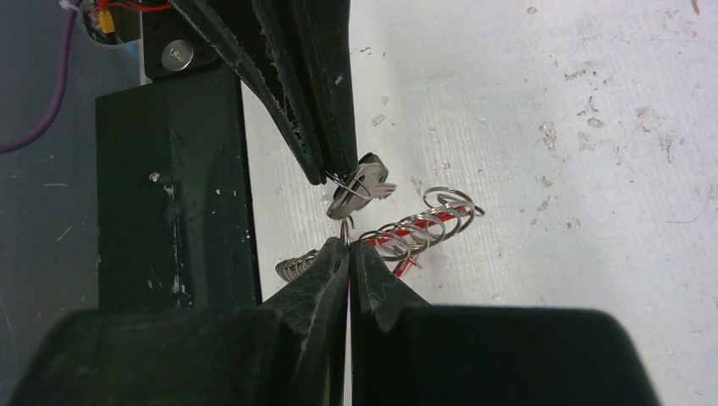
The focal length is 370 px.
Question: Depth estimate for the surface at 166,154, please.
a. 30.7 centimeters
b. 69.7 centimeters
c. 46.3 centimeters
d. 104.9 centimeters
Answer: a. 30.7 centimeters

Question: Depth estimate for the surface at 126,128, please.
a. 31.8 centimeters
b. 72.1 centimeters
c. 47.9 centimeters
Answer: a. 31.8 centimeters

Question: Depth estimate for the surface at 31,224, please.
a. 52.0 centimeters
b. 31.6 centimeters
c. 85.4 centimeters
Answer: b. 31.6 centimeters

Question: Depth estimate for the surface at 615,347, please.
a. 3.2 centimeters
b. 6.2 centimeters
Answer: a. 3.2 centimeters

